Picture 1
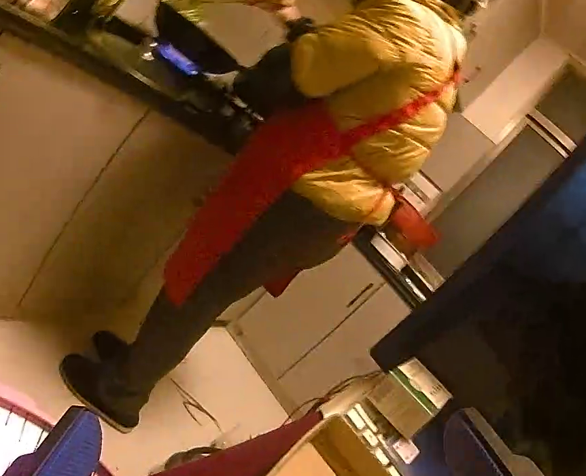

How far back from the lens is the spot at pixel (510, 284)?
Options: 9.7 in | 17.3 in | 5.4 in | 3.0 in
17.3 in
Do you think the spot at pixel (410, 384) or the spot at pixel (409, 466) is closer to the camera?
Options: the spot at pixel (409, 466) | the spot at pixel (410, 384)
the spot at pixel (409, 466)
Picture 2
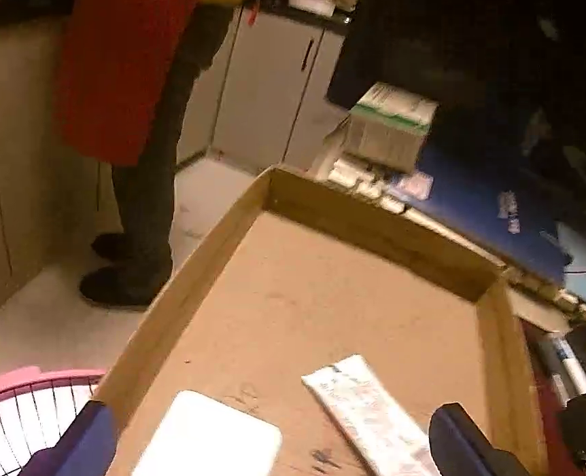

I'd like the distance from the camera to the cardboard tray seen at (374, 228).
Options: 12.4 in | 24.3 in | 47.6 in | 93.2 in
12.4 in
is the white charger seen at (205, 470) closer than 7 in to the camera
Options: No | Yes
Yes
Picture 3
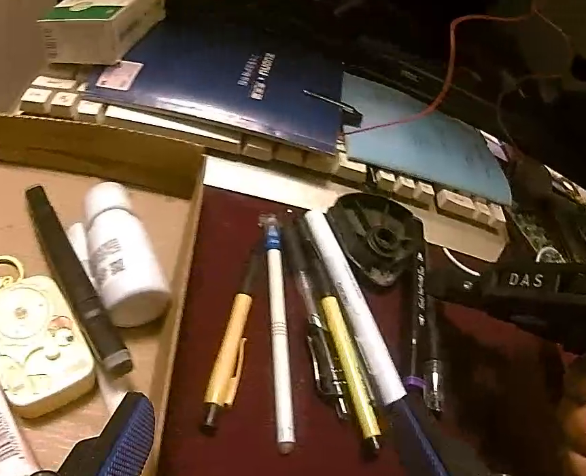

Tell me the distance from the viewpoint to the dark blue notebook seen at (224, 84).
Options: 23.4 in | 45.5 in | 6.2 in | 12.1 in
12.1 in
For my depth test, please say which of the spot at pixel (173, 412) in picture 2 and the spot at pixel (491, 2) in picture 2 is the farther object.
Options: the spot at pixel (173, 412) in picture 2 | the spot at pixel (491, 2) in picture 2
the spot at pixel (491, 2) in picture 2
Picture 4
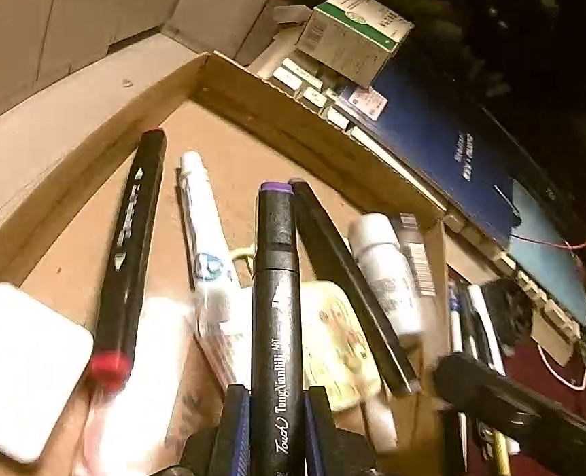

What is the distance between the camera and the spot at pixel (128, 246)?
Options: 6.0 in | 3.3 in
6.0 in
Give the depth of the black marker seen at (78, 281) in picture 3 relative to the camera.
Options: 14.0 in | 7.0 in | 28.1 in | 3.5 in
7.0 in
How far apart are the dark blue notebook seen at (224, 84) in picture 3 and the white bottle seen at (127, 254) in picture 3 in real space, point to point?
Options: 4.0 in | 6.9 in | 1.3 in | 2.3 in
6.9 in
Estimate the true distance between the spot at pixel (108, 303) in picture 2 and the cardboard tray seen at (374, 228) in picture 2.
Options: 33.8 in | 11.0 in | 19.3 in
33.8 in
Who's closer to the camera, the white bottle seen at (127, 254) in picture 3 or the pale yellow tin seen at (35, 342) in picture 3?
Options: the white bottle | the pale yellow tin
the pale yellow tin
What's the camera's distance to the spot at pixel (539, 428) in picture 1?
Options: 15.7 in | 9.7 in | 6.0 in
15.7 in
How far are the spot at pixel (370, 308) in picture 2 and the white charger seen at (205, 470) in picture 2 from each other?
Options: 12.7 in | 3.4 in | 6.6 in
6.6 in
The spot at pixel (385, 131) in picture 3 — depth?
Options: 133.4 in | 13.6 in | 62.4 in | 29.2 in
13.6 in
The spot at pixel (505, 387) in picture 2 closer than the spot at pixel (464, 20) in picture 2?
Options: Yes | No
Yes
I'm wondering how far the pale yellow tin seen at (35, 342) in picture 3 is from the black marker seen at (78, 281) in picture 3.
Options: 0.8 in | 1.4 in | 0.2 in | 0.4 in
1.4 in
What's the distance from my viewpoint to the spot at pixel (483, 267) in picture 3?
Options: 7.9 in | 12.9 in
12.9 in
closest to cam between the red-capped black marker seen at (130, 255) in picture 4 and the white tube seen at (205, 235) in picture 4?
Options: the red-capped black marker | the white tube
the red-capped black marker
